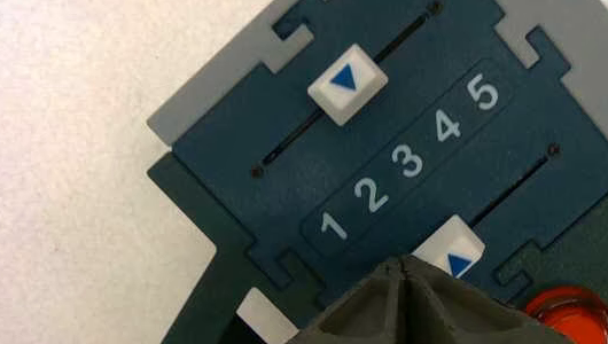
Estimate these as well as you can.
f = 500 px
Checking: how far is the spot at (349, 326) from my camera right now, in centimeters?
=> 9.2 centimeters
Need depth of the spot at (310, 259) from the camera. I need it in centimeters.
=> 15.2 centimeters
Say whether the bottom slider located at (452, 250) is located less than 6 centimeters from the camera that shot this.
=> nope
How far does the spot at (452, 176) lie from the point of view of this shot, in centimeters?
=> 14.6 centimeters
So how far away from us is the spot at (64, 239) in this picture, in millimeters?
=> 251 millimeters
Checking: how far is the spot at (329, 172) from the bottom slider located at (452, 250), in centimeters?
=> 4.3 centimeters
